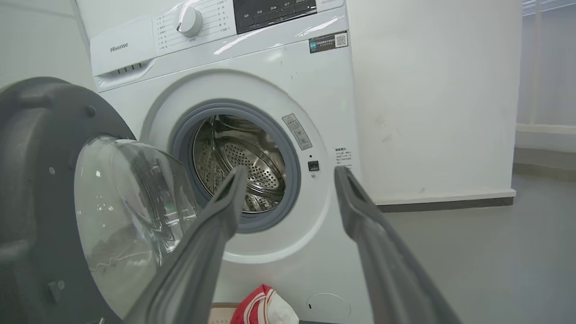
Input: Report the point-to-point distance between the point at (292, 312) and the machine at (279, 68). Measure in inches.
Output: It comes to 21.0 in.
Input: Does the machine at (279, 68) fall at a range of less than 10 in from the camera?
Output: No.
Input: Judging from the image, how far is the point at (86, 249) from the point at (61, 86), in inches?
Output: Approximately 8.0 in.
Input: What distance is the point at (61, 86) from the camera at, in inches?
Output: Approximately 10.5 in.
